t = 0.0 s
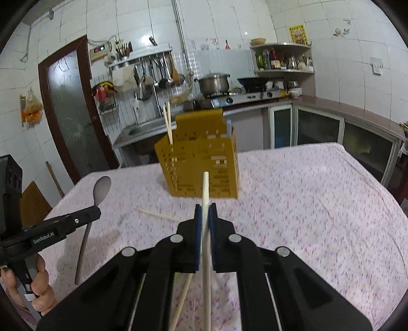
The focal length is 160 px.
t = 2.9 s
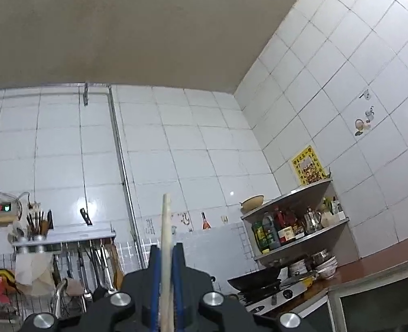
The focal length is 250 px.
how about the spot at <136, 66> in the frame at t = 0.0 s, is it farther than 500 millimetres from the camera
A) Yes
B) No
A) Yes
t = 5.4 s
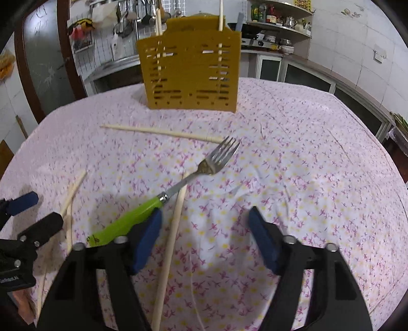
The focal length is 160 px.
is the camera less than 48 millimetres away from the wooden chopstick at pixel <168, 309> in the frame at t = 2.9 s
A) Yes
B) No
B) No
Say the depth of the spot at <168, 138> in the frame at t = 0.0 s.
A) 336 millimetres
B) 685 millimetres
A) 336 millimetres
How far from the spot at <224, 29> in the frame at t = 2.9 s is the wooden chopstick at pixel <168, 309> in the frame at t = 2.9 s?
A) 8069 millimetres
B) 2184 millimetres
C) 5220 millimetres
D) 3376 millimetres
B) 2184 millimetres
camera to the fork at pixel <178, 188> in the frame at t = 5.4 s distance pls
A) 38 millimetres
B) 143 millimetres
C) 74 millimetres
B) 143 millimetres
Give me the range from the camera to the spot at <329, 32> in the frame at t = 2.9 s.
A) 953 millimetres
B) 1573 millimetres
B) 1573 millimetres
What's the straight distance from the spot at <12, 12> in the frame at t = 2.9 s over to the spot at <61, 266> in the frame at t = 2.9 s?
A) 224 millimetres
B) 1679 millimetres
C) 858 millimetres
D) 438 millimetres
B) 1679 millimetres
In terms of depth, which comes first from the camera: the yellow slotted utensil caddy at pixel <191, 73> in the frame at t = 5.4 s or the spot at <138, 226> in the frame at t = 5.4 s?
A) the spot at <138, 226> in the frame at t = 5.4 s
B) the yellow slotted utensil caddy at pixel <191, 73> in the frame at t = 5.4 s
A) the spot at <138, 226> in the frame at t = 5.4 s
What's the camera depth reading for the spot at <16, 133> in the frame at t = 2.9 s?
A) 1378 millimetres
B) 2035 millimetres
A) 1378 millimetres
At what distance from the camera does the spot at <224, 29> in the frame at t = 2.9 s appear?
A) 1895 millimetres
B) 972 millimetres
A) 1895 millimetres
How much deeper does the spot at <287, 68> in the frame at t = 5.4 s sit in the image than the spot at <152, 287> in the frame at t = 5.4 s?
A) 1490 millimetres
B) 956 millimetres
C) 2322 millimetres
B) 956 millimetres
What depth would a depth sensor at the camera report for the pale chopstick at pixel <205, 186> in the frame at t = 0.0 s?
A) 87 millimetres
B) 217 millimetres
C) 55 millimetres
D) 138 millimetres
D) 138 millimetres
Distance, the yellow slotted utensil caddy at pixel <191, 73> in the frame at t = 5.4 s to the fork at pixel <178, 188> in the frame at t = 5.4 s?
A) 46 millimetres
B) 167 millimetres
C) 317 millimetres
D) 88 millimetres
B) 167 millimetres
